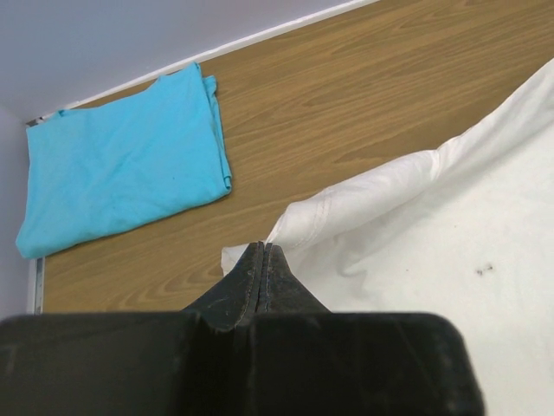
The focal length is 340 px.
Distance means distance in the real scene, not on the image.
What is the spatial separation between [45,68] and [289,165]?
37.0 centimetres

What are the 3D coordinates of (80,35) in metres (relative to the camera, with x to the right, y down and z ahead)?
(-0.258, -0.231, 0.435)

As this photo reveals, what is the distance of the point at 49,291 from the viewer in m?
0.38

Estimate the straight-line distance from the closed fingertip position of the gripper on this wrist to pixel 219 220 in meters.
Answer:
0.23

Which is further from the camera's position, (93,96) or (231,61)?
(93,96)

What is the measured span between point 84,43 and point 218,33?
180 millimetres

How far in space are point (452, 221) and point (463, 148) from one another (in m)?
0.07

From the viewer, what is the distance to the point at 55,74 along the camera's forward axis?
1.545 feet

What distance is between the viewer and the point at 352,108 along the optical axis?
1.340 ft

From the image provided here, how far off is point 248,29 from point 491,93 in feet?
1.09

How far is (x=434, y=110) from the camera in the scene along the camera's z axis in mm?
387

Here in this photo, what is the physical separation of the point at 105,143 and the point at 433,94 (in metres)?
0.41

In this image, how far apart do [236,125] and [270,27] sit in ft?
0.59

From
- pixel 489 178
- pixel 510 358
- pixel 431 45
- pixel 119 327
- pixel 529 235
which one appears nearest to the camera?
pixel 119 327

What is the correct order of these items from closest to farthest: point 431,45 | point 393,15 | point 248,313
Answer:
point 248,313 < point 431,45 < point 393,15

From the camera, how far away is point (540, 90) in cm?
32.9

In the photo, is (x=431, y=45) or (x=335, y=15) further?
(x=335, y=15)

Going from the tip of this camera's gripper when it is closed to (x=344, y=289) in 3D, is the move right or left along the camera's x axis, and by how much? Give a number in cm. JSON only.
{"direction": "right", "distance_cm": 6.7}

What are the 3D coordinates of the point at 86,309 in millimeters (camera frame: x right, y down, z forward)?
(-207, 104, 359)

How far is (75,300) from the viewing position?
1.199 ft

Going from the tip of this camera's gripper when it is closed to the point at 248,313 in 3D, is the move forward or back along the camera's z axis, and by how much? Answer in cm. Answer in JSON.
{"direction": "back", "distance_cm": 7.4}

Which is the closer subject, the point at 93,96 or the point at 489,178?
the point at 489,178

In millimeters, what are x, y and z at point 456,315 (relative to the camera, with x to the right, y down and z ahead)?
(155, 89, 294)

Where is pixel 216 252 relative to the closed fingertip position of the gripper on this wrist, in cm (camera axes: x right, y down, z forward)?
(-6.1, 2.6, 21.1)

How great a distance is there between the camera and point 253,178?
391 mm

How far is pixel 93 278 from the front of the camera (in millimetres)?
373

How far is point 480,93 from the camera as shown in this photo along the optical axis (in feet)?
1.26
